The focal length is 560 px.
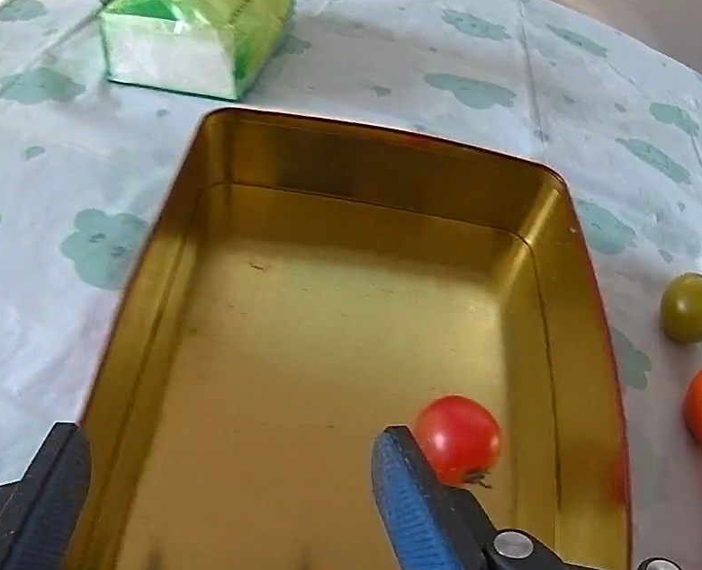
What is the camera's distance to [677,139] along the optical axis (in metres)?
0.41

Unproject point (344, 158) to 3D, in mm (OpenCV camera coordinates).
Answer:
(-2, -60, 261)

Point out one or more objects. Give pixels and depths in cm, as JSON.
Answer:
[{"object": "gold tin", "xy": [315, 309], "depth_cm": 24.1}]

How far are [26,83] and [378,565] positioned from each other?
0.36 m

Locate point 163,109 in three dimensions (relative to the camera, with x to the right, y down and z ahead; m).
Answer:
(-0.111, -0.108, 0.311)

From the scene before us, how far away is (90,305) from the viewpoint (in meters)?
0.22

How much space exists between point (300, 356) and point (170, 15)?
0.710 ft

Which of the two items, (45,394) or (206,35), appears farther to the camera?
(206,35)

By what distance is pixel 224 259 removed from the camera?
0.813 ft

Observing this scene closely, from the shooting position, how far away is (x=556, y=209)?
256 mm

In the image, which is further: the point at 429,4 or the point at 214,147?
the point at 429,4

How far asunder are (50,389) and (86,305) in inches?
1.71

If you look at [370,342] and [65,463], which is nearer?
[65,463]

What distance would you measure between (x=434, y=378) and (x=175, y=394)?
10.7cm

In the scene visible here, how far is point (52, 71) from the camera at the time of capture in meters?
0.32

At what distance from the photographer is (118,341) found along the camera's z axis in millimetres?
167

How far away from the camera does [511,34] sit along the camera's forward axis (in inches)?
18.18

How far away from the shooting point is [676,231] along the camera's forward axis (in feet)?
1.09
